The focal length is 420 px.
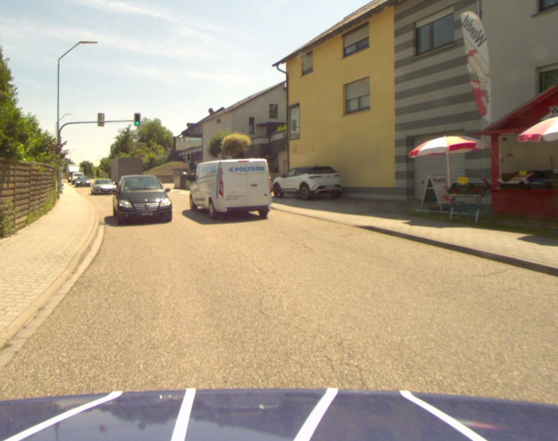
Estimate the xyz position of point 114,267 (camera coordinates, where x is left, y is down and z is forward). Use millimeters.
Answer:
(3079, 888, 7388)

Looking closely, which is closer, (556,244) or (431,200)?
(556,244)

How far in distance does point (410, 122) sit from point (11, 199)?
1399cm

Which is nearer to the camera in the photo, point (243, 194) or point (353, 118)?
point (243, 194)

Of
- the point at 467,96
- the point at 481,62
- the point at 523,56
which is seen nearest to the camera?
the point at 481,62

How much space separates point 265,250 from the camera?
9.06 metres

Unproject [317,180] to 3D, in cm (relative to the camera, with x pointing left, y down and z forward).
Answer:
(-143, -179, 1880)

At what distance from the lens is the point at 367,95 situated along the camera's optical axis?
62.0 ft

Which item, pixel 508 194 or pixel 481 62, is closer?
pixel 508 194

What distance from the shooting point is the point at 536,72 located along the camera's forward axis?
12.9m

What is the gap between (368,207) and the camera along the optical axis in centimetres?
1657

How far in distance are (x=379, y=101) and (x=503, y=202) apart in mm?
7742

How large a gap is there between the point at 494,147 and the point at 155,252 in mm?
8942

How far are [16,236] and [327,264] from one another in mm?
7406

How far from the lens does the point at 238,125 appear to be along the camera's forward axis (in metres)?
41.9

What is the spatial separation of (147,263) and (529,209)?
357 inches

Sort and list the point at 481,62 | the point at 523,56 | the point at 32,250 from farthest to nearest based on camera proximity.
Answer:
the point at 523,56
the point at 481,62
the point at 32,250

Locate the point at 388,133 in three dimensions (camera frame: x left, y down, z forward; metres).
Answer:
(-4.10, -3.53, 17.78)

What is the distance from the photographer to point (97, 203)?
22.2m

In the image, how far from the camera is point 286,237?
11.0 m

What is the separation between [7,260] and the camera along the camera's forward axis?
23.1 feet

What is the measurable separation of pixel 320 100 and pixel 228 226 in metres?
11.2

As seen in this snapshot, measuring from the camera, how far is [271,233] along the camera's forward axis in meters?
11.5
